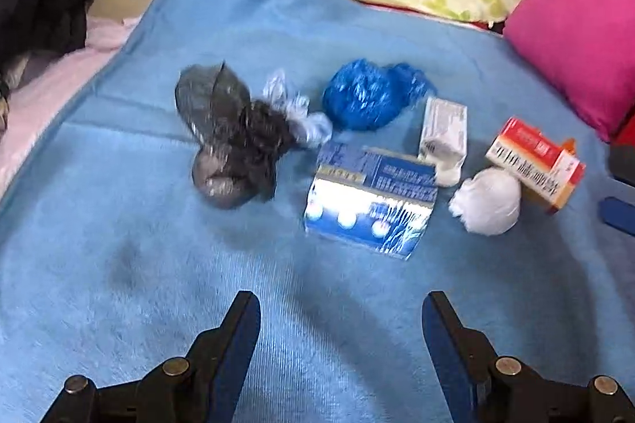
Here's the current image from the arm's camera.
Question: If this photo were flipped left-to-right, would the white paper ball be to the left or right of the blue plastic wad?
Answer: left

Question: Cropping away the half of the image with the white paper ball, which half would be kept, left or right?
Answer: left

